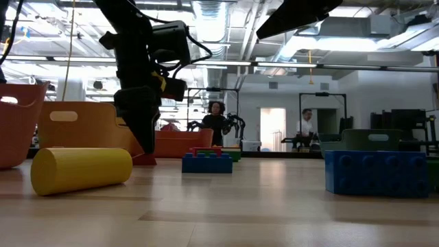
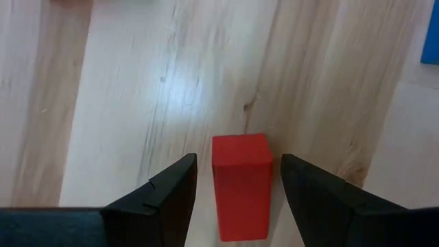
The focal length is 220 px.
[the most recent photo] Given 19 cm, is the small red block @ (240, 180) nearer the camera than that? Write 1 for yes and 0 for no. 1
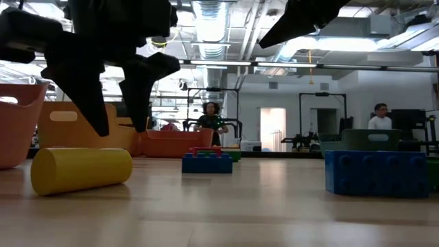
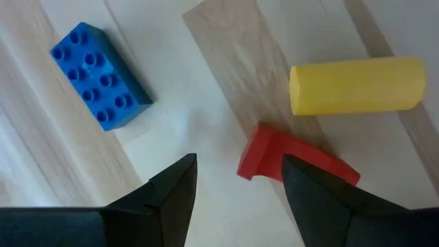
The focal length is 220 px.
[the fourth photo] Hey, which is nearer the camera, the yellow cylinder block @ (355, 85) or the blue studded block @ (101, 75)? yellow cylinder block
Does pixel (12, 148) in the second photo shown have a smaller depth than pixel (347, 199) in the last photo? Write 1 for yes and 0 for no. 0
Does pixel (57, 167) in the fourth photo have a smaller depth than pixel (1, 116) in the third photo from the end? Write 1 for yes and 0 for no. 0
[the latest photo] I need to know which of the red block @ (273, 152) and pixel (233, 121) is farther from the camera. pixel (233, 121)
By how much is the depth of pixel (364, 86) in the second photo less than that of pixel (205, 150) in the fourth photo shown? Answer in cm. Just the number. 3.1
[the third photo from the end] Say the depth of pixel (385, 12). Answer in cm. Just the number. 12.3
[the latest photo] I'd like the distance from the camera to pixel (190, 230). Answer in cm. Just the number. 17.0
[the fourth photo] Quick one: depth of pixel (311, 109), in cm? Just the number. 12.0
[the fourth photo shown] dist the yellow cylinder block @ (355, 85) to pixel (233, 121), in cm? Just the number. 7.5
